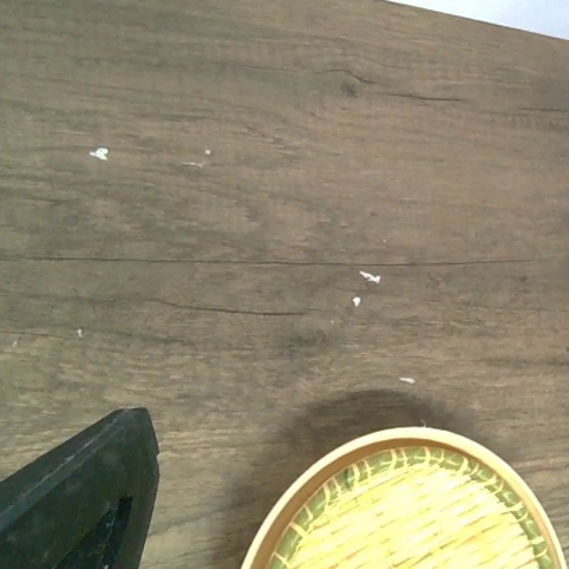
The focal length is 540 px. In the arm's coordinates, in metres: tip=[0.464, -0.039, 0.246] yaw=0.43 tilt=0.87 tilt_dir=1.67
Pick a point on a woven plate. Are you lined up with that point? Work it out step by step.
Woven plate: at (404, 499)
Where the gripper would land if lowered vertically: (219, 449)
Offset right in the picture ≈ 0.103 m
Offset up in the picture ≈ -0.027 m
Picture right, in the arm's axes = (cos(yaw), sin(yaw)) = (cos(0.43), sin(0.43)) = (0.909, 0.417)
Picture up, in the arm's axes = (-sin(yaw), cos(yaw)) = (-0.417, 0.909)
Move = offset right × picture right + offset up × picture up = 0.103 × (0.909, 0.417) + (-0.027) × (-0.417, 0.909) = (0.105, 0.018) m
New position = tip + move = (0.464, -0.039) + (0.105, 0.018) = (0.569, -0.021) m
Distance to move = √(0.105² + 0.018²) = 0.107 m
Lined up (within 0.02 m)? 0.107 ≥ 0.02, so no
